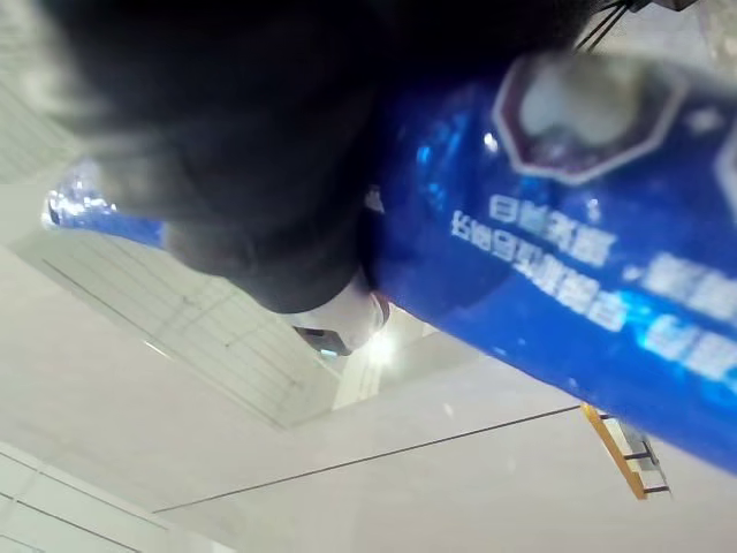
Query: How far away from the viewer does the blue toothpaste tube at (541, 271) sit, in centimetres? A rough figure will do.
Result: 7
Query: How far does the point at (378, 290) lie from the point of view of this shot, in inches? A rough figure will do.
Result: 4
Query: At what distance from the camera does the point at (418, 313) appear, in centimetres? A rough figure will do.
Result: 10
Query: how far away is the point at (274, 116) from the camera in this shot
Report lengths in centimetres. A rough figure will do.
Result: 6
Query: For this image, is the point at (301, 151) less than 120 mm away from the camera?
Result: yes
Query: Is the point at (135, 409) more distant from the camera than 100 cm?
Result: no
